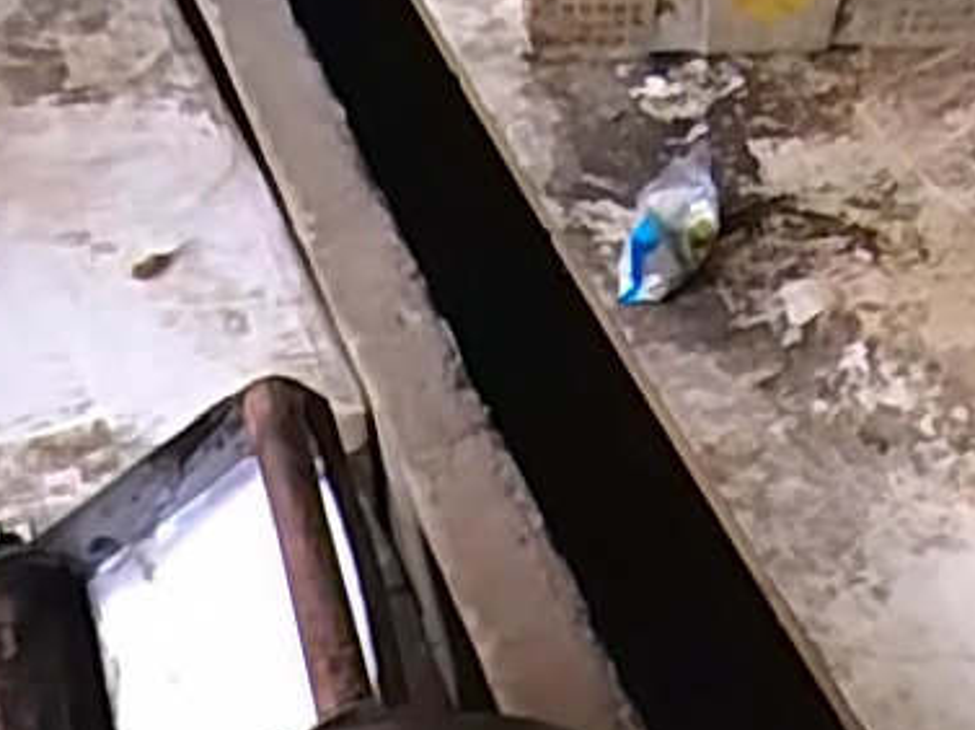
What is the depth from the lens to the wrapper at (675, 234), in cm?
115.0
